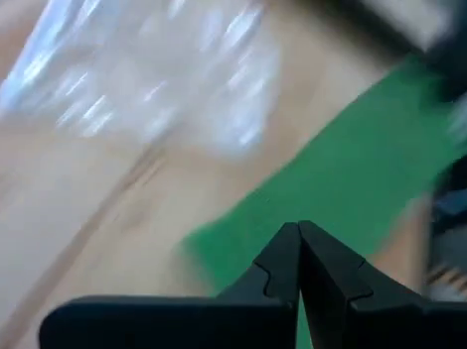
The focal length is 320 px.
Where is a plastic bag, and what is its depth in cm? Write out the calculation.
Location: (135, 67)
Opposite edges: (22, 51), (275, 81)
Span in the image = sqrt((275 - 22)^2 + (81 - 51)^2) = 255 px
Actual span ≈ 18.2 cm
Distance from the camera = focal length * actual span / span in the image = 320 * 18.2 / 255 = 22.8 cm
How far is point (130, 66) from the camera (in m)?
0.227
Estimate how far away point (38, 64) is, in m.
0.199
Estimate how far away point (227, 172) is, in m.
0.228
